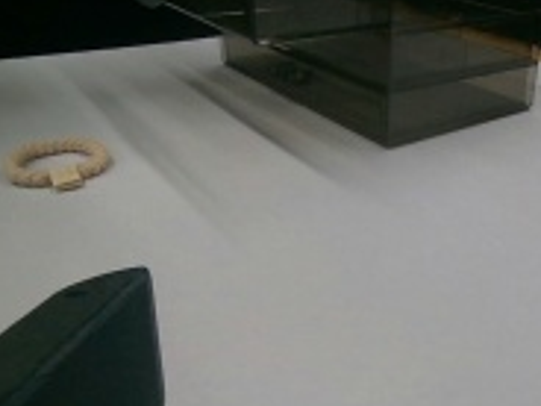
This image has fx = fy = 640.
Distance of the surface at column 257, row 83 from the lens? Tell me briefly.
Somewhere near 53.2 cm.
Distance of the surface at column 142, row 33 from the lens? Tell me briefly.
Somewhere near 72.1 cm.
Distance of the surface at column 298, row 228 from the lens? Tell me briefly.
Somewhere near 31.1 cm.
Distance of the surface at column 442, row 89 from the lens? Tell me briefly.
Somewhere near 39.4 cm.
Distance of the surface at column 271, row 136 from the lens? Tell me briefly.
Somewhere near 42.3 cm.
